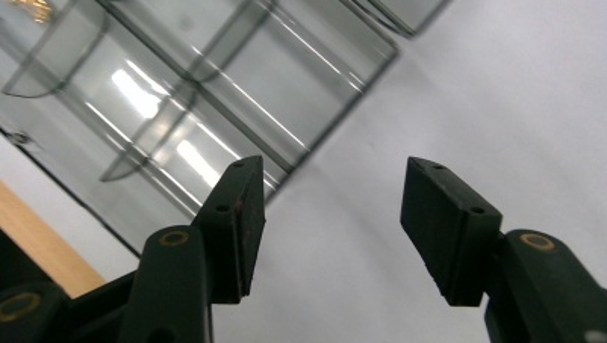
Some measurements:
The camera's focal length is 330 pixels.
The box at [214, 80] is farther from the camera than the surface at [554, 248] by 0.096 meters.
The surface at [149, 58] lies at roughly 0.163 meters from the camera.
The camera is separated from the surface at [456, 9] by 0.151 meters.
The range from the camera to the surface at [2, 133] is 0.172 meters.
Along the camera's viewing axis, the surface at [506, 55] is 0.151 meters out.
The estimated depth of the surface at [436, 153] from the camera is 0.157 meters.
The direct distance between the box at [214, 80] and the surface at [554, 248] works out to 0.148 meters.
